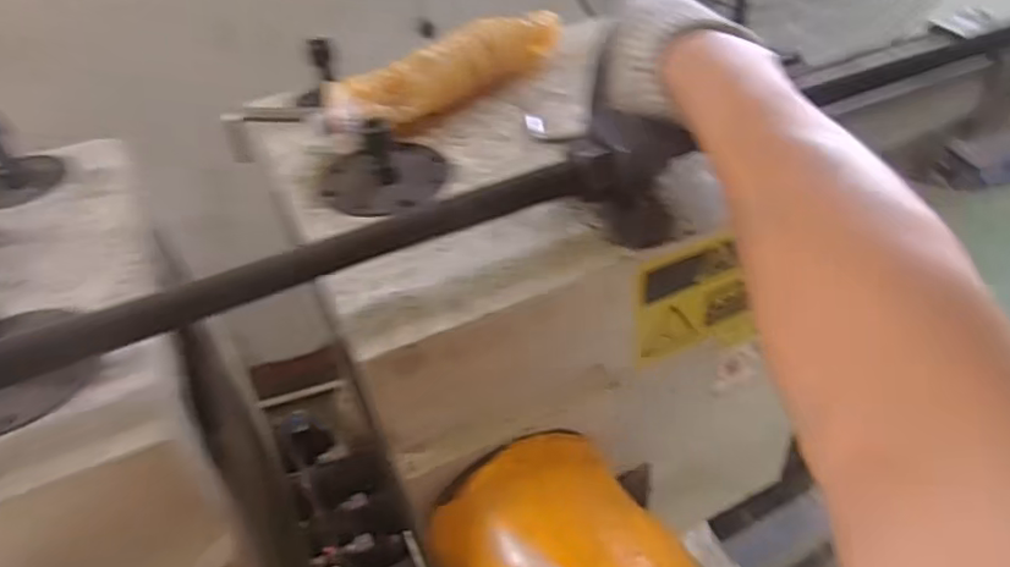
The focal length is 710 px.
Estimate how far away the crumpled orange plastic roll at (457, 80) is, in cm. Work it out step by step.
Edge pixels: (327, 129), (563, 24)
True size ≈ 20.9 cm
Apparent size = √((563 - 327)² + (129 - 24)²) = 258 px
Depth = focal length × true size / apparent size = 710 × 20.9 / 258 = 57.5 cm
